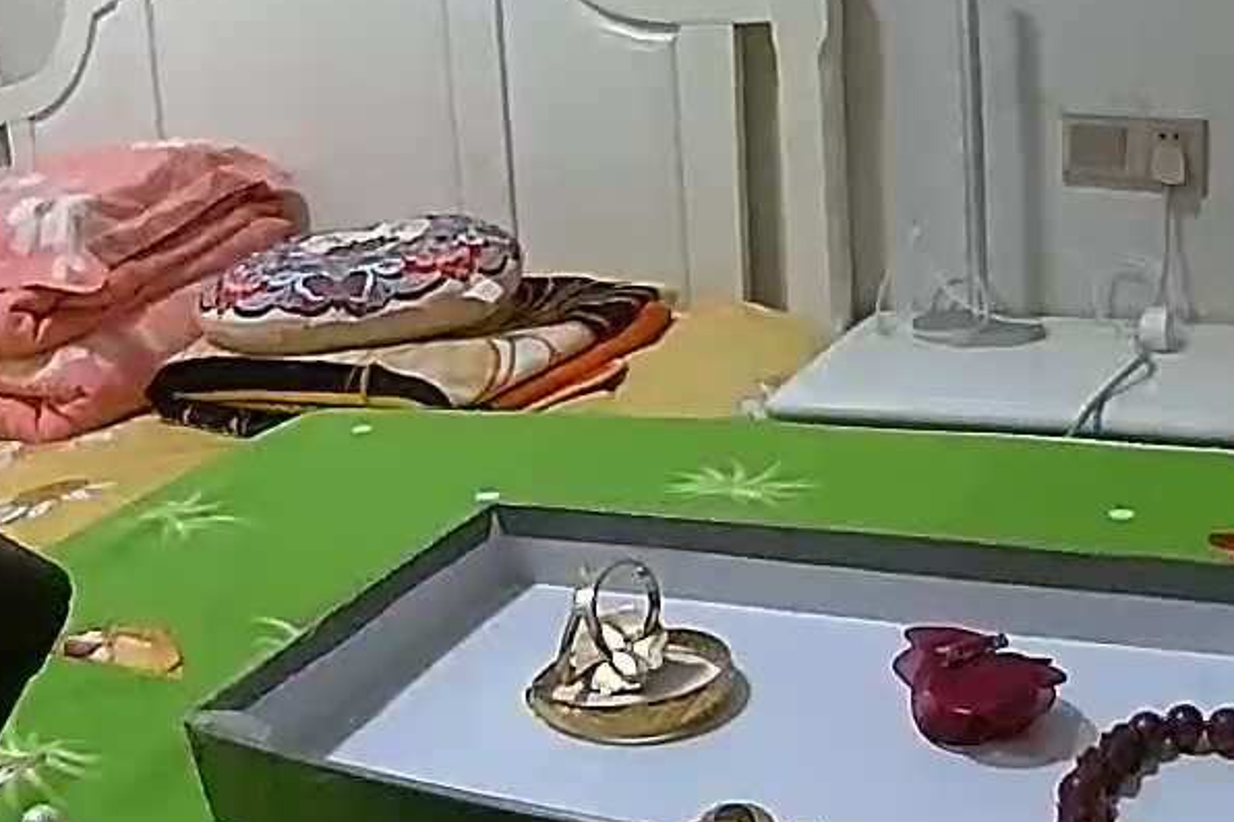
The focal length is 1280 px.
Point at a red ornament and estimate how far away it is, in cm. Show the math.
Pixel: (980, 692)
Endpoints: (896, 676), (1049, 703)
Span in pixels = √((1049 - 896)² + (703 - 676)²) = 155 px
Physical span ≈ 4.3 cm
Depth = focal length × physical span / span in pixels = 1280 × 4.3 / 155 = 35.5 cm
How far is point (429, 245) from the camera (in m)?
1.33
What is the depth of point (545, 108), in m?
1.56
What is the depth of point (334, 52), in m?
1.63
